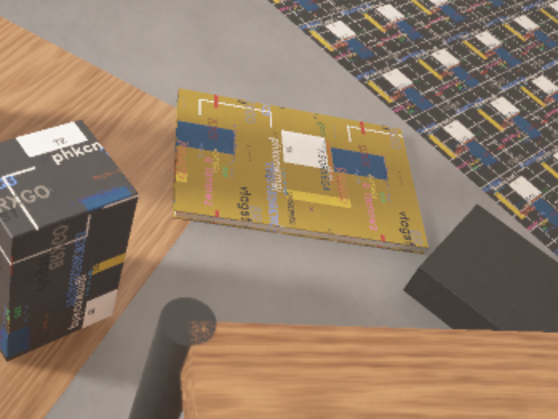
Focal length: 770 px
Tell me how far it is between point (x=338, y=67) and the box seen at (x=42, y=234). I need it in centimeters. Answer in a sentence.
The direct distance between point (x=338, y=67) and the box seen at (x=42, y=234) works out to 45.7 centimetres.

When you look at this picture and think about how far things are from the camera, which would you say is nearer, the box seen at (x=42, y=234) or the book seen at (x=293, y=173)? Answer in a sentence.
Of the box seen at (x=42, y=234) and the book seen at (x=293, y=173), nearest the camera position is the box.

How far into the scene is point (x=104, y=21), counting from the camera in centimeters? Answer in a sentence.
Looking through the camera, point (x=104, y=21) is about 73.4 centimetres away.

